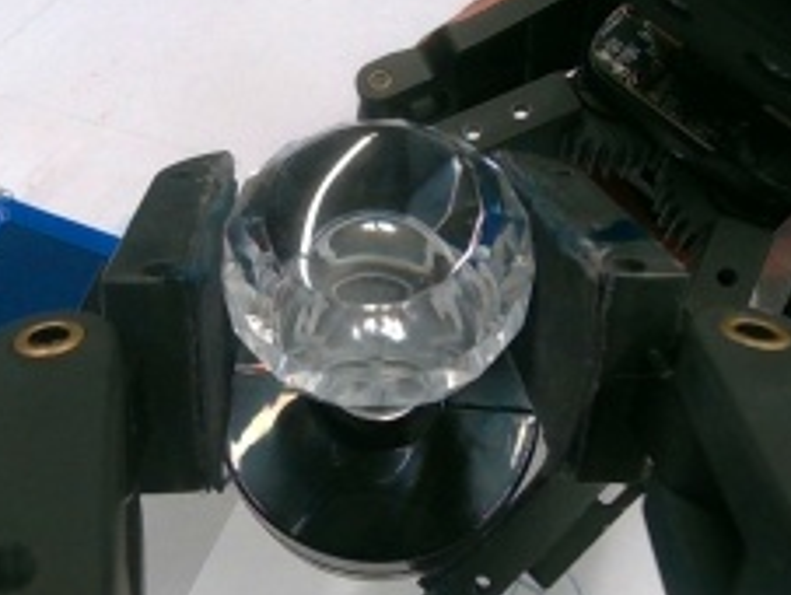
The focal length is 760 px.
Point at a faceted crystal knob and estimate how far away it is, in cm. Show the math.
Position in the image: (379, 236)
Endpoints: (225, 271), (530, 271)
Apparent span = 530 - 225 = 305 px
Actual span ≈ 3.6 cm
Depth = focal length * actual span / apparent span = 760 * 3.6 / 305 = 9.0 cm
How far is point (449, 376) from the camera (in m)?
0.085
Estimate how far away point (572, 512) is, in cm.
11.8
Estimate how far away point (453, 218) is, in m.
0.088
